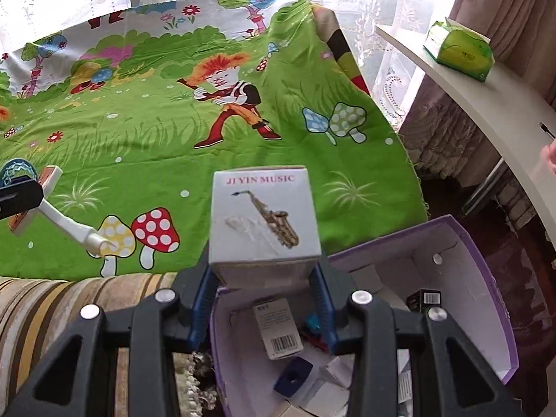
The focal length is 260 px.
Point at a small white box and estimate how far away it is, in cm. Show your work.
Location: (264, 223)
Edge pixels: (210, 229), (316, 225)
Apparent size = √((316 − 210)² + (229 − 225)²) = 106 px
Real size ≈ 3.9 cm
Depth = focal length × real size ÷ apparent size = 260 × 3.9 ÷ 106 = 9.6 cm
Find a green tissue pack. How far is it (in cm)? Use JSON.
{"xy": [453, 45], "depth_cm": 34.9}
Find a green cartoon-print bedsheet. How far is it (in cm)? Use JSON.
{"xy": [144, 101], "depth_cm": 42.5}
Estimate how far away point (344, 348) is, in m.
0.06
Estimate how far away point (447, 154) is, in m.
0.92
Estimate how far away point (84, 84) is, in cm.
47.1
